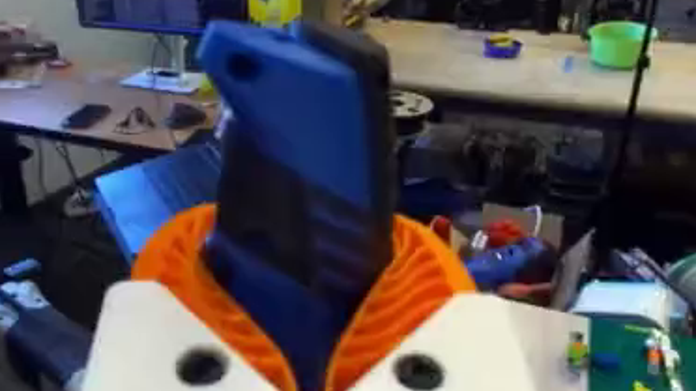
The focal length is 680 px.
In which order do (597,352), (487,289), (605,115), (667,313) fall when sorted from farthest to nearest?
(605,115) → (487,289) → (667,313) → (597,352)

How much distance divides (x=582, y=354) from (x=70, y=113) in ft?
4.977

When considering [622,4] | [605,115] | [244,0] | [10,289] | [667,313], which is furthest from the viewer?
[622,4]

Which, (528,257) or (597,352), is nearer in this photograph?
(597,352)

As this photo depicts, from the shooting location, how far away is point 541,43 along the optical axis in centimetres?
269.9

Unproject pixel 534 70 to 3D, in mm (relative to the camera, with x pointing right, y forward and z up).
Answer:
(628, 2378, 428)

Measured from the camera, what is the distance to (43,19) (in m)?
2.725

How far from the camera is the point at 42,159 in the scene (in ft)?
9.707

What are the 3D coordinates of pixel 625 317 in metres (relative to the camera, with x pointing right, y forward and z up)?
(0.362, 0.937, -0.159)

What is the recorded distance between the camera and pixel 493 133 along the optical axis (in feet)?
9.933

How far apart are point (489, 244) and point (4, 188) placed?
1529mm

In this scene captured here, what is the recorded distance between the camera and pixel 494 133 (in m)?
3.028

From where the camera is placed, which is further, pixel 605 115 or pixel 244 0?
pixel 605 115

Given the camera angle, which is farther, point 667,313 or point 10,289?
point 667,313

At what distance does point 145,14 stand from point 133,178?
94.0 cm

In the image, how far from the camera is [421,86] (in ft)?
7.224

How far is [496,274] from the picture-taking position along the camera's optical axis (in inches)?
43.04

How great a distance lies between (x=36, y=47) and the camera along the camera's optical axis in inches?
90.06

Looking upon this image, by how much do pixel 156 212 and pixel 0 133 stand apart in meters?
1.067

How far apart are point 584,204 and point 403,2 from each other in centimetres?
269.8

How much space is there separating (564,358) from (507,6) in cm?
234.3

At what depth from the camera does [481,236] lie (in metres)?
1.231

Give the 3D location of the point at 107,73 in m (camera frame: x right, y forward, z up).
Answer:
(-0.783, 2.160, 0.397)
